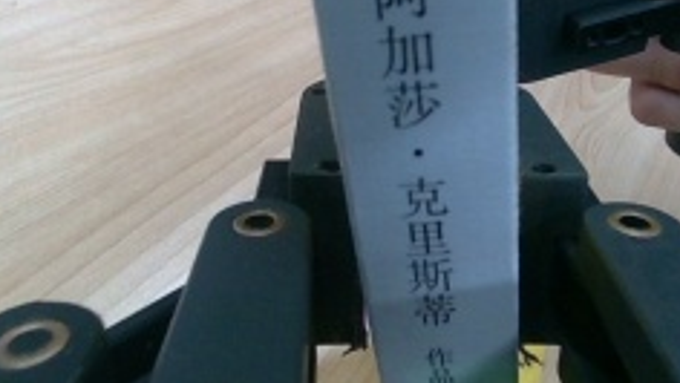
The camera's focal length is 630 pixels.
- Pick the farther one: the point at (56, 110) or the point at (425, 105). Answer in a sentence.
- Ranking the point at (56, 110) and the point at (425, 105) by depth, the farther comes out as the point at (56, 110).
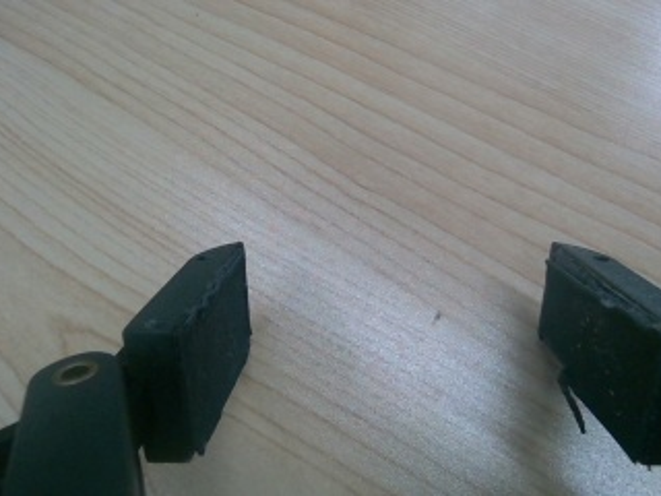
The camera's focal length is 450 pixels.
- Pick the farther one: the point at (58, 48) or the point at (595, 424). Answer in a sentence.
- Ranking the point at (58, 48) and the point at (595, 424) by depth, the farther comes out as the point at (58, 48).
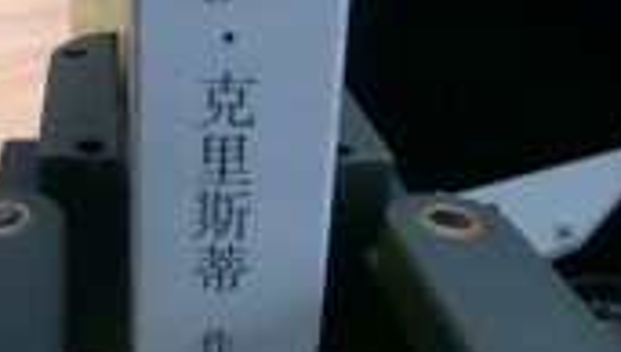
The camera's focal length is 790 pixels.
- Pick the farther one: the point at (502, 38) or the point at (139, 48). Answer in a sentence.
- Ranking the point at (502, 38) and the point at (139, 48) by depth, the farther comes out as the point at (502, 38).
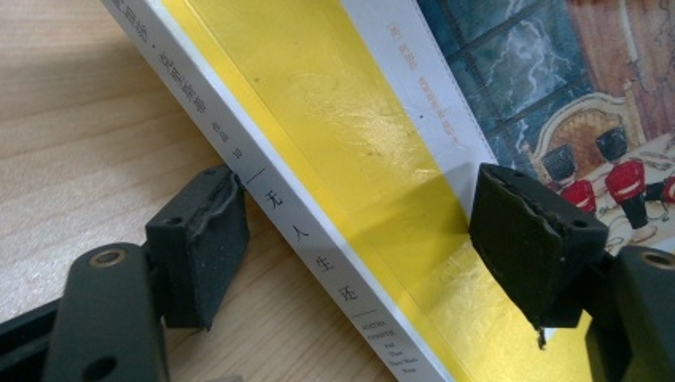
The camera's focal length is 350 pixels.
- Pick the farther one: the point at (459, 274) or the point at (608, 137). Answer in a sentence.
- Ranking the point at (459, 274) and the point at (608, 137) by depth, the farther comes out as the point at (608, 137).
